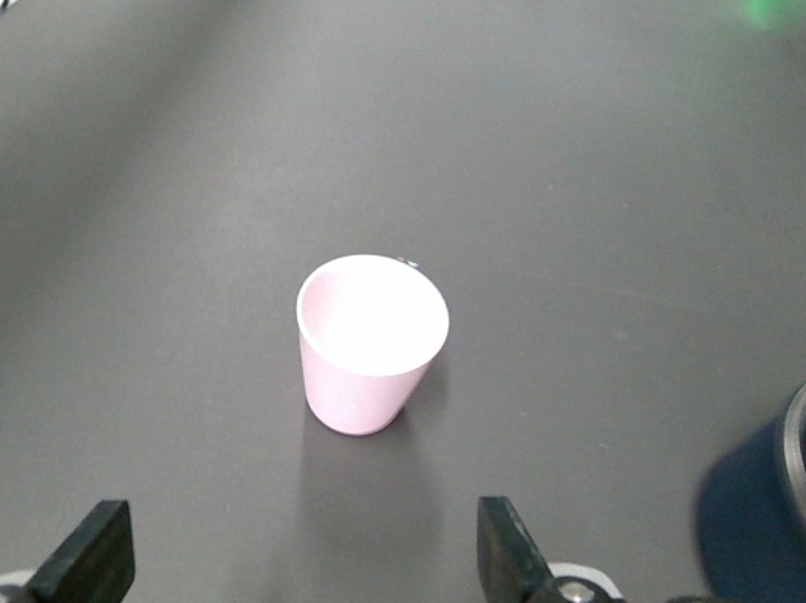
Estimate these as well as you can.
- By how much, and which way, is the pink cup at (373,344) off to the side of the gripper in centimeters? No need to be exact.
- 3 centimetres right
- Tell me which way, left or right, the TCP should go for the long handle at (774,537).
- Right
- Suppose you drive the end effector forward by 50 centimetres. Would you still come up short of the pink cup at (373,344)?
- No
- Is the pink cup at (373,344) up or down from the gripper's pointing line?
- Up
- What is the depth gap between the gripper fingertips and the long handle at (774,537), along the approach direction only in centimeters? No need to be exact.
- 11 centimetres
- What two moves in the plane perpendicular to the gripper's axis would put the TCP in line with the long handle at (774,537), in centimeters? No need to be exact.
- 21 centimetres right; 5 centimetres down
